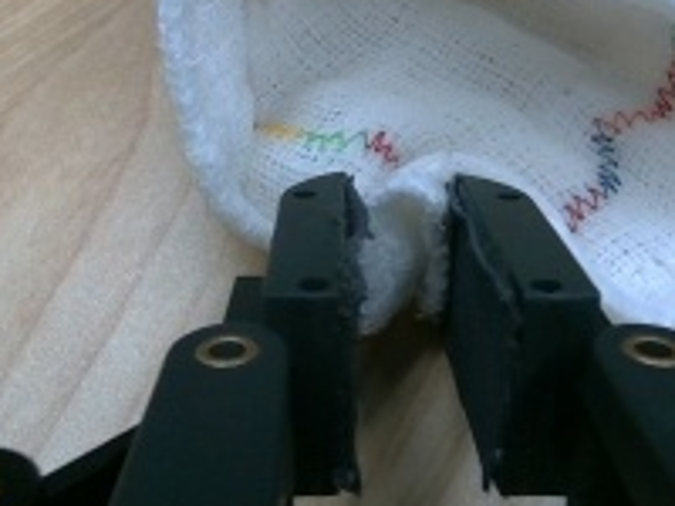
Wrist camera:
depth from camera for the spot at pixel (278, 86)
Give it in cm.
11.2cm.
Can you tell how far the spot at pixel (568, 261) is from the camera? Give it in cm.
7.5cm.
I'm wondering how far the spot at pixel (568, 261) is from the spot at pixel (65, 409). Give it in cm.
7.1cm.
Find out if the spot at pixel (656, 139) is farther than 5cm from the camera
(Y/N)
Y.
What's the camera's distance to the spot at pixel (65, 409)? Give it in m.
0.103m.
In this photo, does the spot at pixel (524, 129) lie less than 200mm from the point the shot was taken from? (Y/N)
Y.
